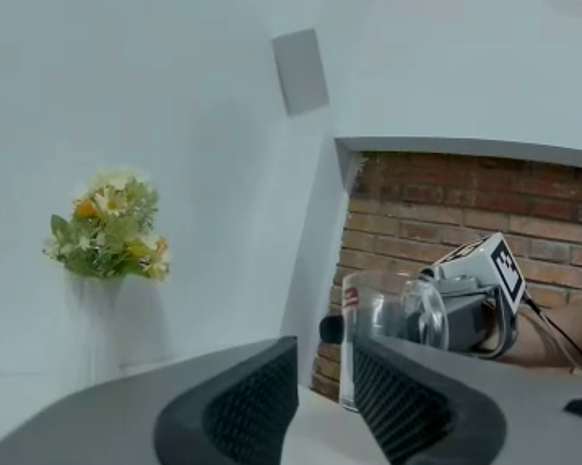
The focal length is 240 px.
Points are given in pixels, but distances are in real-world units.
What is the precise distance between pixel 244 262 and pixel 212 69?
0.488 m

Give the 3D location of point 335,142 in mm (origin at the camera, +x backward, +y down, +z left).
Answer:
(-679, -264, -126)

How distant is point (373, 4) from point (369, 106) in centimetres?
52.3

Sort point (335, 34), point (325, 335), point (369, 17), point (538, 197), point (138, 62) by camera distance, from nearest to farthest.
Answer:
1. point (325, 335)
2. point (138, 62)
3. point (538, 197)
4. point (335, 34)
5. point (369, 17)

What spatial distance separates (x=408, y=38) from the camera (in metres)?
0.582

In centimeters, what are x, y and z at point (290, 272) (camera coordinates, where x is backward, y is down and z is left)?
(-61.3, 10.0, 0.3)

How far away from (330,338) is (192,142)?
48.6 centimetres

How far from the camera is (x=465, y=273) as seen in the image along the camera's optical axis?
198mm

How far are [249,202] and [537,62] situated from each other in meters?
0.873

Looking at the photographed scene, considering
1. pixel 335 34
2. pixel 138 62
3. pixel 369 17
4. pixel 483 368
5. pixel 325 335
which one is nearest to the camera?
pixel 483 368

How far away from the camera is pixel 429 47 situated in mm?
539

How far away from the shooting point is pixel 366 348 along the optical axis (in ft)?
0.317

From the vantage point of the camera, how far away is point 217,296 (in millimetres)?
611

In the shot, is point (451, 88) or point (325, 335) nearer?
point (325, 335)

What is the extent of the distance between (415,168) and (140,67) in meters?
0.729

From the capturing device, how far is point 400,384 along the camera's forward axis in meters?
0.075

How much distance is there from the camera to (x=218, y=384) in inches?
2.92

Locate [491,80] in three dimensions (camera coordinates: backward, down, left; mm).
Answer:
(-434, -393, -498)

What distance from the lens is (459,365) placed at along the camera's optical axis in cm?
7.2

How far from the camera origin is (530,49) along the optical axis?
0.371m

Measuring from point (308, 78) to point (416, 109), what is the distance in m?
0.308

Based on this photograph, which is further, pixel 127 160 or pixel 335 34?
pixel 335 34

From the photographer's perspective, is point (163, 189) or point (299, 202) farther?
point (299, 202)
